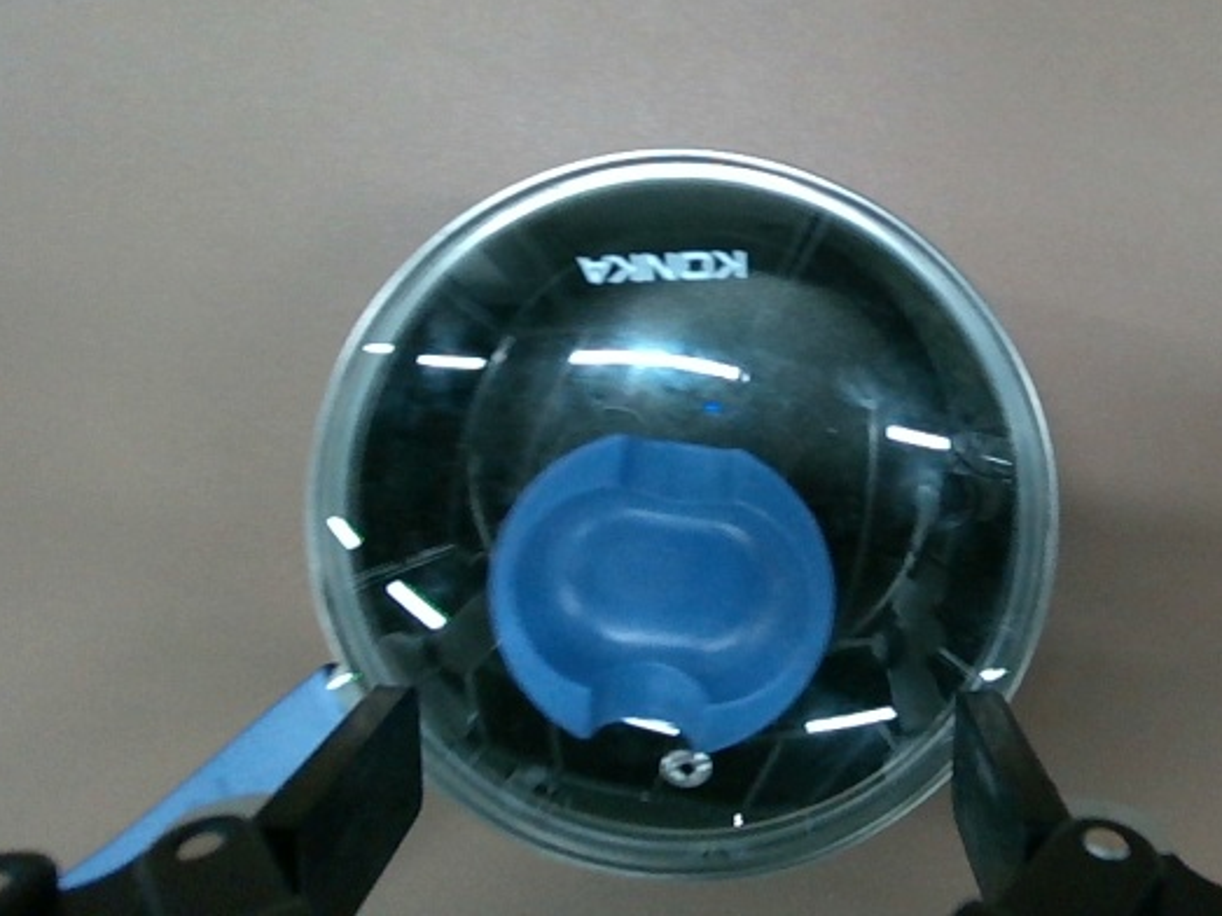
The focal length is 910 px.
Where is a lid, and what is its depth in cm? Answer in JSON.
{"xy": [685, 501], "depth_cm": 16.8}
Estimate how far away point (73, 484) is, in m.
0.30
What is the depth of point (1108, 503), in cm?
29.3
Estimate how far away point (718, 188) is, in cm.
20.9
